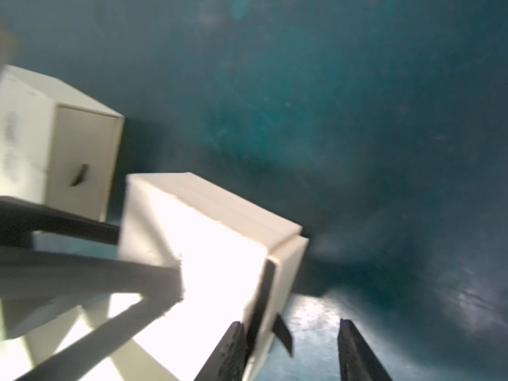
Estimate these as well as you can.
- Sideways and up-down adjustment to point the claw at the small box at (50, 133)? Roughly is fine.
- Go 0.13 meters left and 0.06 meters up.
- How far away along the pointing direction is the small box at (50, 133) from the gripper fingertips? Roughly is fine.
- The small box at (50, 133): 0.07 meters.
